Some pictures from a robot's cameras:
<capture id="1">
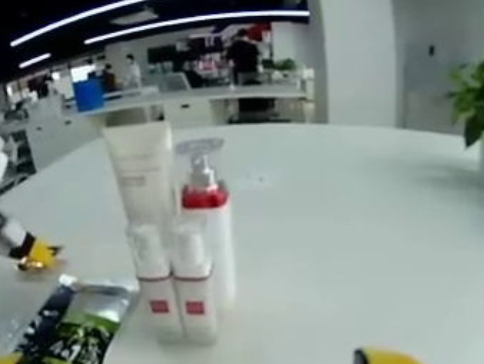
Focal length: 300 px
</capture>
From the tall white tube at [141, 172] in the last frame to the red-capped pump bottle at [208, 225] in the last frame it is 0.2 ft.
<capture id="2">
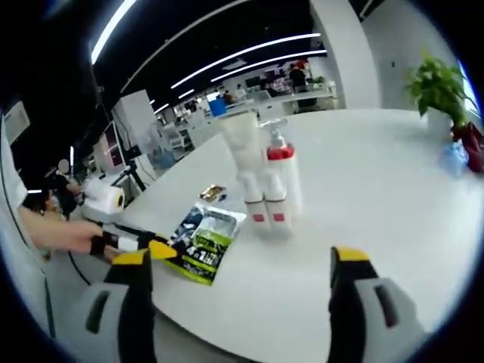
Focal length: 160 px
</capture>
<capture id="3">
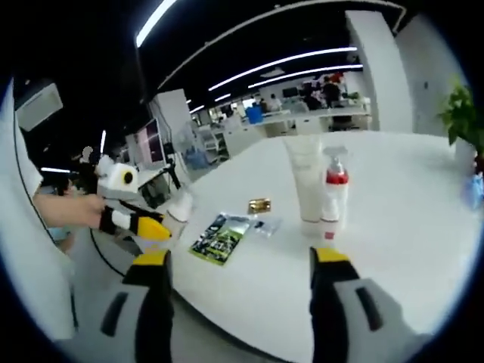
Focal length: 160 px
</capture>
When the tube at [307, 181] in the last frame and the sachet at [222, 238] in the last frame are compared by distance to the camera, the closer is the tube.
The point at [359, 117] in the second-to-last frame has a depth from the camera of 2.0 ft.
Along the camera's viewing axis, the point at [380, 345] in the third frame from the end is 0.7 ft out.
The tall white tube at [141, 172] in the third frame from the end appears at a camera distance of 0.8 ft.
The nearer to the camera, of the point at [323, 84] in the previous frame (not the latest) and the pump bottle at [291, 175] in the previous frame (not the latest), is the pump bottle at [291, 175] in the previous frame (not the latest).
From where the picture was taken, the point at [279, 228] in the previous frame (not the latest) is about 0.7 ft away.
